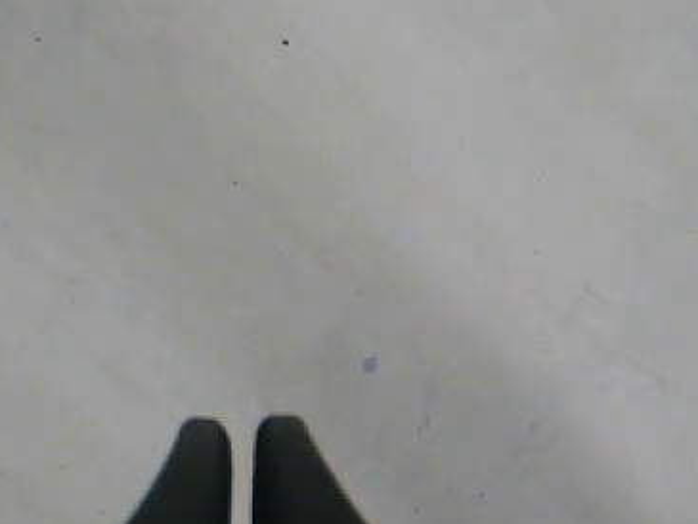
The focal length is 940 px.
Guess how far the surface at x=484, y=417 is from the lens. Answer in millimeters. 289
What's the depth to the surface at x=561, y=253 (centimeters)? 29.1
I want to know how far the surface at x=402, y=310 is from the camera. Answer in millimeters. 281
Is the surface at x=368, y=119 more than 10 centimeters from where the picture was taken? yes
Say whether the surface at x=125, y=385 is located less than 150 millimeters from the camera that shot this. no
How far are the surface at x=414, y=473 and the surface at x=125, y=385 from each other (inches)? 3.5
